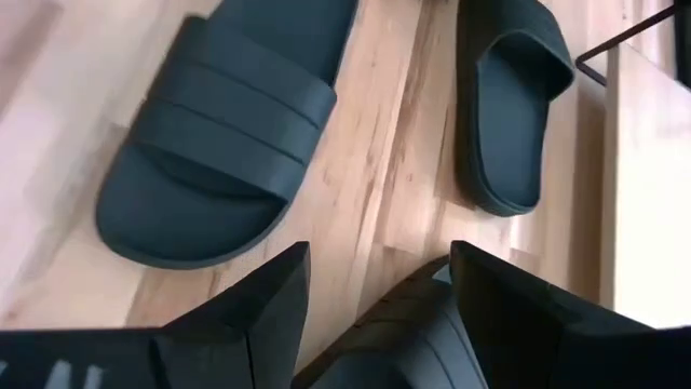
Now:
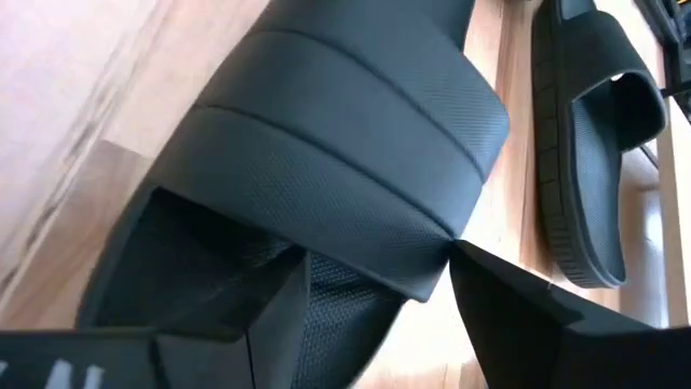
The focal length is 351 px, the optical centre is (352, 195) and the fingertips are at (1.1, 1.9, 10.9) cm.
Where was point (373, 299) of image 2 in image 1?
[265, 204]
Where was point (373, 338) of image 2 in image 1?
[267, 226]
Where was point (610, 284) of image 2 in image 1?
[518, 211]
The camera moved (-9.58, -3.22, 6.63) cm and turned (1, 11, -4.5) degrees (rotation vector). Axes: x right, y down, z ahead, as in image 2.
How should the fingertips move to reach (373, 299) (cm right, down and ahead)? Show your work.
Match in image 1: (265, 204)
Lens distortion: small
Corrected for the turn = (265, 204) rotated by (-1, -11, 4.5) degrees = (188, 201)
Shift in x = 188 - 373 = -185 px
Pixels from centre = 188 - 352 = -164 px
Depth = (focal length * move right - pixels from centre * move ahead) / shift = (351 * (-9.58) - (-164) * 6.63) / (-185) = (-3362.58 - (-1087.32)) / (-185) = -2275.26 / (-185) = 12.3 cm
Right of the camera = (x - centre x) * depth / focal length = (373 - 352) * 12.3 / 351 = 0.7 cm
Down from the camera = (y - centre y) * depth / focal length = (299 - 195) * 12.3 / 351 = 3.6 cm
Offset = (right, down, depth) - fingertips = (0.7, 3.6, 12.3) - (1.1, 1.9, 10.9) = (-0.4, 1.7, 1.4) cm
Between the fingers? no
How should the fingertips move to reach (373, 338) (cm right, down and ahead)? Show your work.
Match in image 1: (267, 226)
Lens distortion: small
Corrected for the turn = (267, 226) rotated by (-1, -11, 4.5) degrees = (188, 225)
Shift in x = 188 - 373 = -185 px
Pixels from centre = 188 - 352 = -164 px
Depth = (focal length * move right - pixels from centre * move ahead) / shift = (351 * (-9.58) - (-164) * 6.63) / (-185) = (-3362.58 - (-1087.32)) / (-185) = -2275.26 / (-185) = 12.3 cm
Right of the camera = (x - centre x) * depth / focal length = (373 - 352) * 12.3 / 351 = 0.7 cm
Down from the camera = (y - centre y) * depth / focal length = (338 - 195) * 12.3 / 351 = 5.0 cm
Offset = (right, down, depth) - fingertips = (0.7, 5.0, 12.3) - (1.1, 1.9, 10.9) = (-0.4, 3.1, 1.4) cm
Between the fingers? no
